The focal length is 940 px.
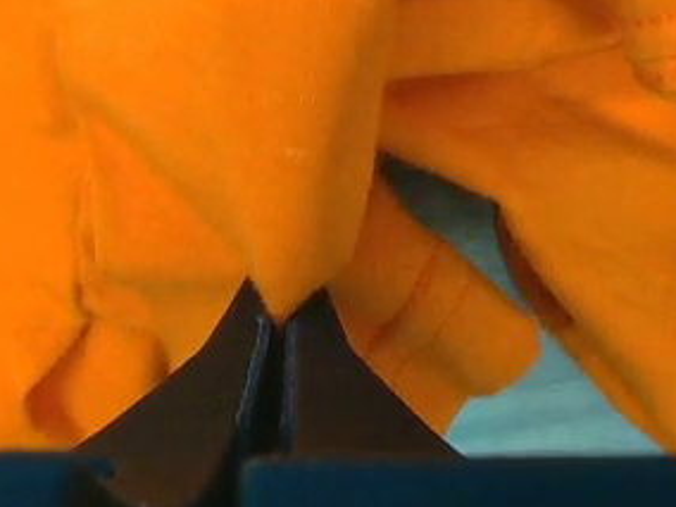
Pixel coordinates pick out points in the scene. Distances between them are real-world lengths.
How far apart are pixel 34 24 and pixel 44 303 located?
0.063 meters

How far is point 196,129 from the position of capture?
0.127 m

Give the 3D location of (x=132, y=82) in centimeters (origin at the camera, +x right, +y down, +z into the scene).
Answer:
(-2.8, -2.4, 12.6)

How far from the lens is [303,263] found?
0.427ft

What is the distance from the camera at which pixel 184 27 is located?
12.1 cm

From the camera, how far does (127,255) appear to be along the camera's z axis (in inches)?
6.77

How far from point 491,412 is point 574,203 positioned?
6.2 centimetres

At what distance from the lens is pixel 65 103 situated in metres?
0.203

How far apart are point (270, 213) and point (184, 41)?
26 millimetres

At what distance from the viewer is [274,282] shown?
0.130 meters

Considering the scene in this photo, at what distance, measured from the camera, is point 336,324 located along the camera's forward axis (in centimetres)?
12.2

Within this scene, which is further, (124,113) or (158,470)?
(124,113)

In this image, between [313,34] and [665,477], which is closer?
[665,477]

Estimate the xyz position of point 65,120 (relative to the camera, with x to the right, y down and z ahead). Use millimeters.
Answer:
(-60, -30, 205)

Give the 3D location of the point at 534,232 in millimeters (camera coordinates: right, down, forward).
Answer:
(33, -4, 160)

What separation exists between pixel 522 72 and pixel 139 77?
0.241 ft

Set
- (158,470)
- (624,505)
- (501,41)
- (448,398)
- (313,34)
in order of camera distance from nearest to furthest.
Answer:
(624,505) → (158,470) → (313,34) → (501,41) → (448,398)

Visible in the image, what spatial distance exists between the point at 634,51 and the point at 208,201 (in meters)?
0.064

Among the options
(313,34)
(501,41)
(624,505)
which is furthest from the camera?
(501,41)

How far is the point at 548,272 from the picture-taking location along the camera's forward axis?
0.525ft

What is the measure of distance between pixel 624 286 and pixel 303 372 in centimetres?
7.8

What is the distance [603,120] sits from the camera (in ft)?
0.538
